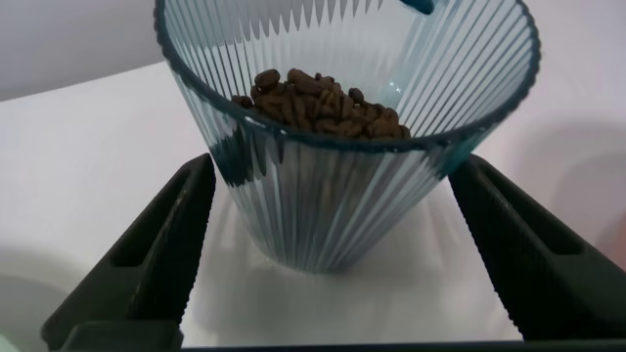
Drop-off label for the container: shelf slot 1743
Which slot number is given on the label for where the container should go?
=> Slot 1743
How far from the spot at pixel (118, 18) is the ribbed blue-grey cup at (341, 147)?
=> The distance is about 9.4 inches.
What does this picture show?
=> A clear, ribbed, blue-tinted cup holding small brown pieces sits on a white surface between two black gripper fingers.
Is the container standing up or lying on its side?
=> Standing upright
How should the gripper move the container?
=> Grip its sides gently and keep it level so nothing spills out.
